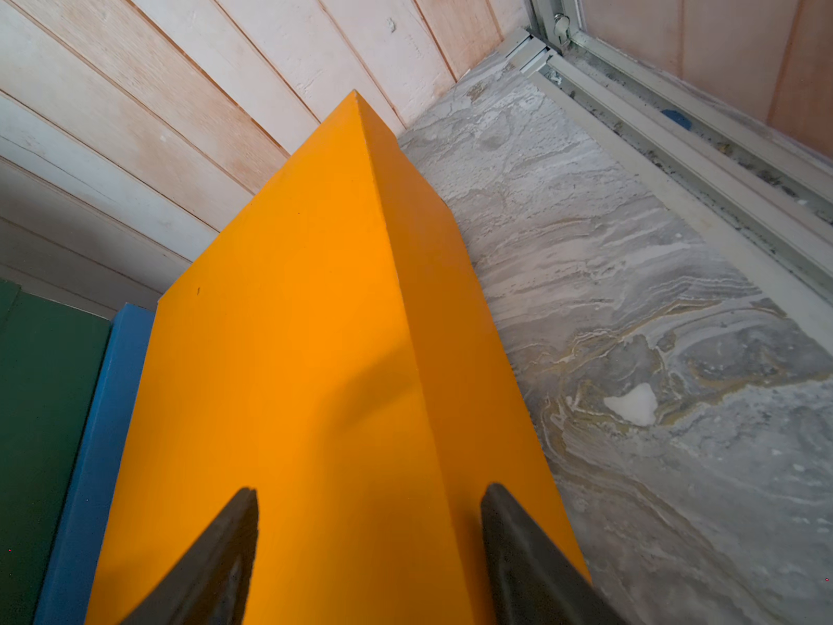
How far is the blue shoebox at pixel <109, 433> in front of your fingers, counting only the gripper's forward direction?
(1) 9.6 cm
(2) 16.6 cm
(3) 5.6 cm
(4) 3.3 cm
(2) 16.6 cm

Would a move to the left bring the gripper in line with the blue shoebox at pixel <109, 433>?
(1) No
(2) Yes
(2) Yes

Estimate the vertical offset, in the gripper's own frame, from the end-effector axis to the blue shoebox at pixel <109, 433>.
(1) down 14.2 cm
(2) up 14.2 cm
(1) down 14.2 cm

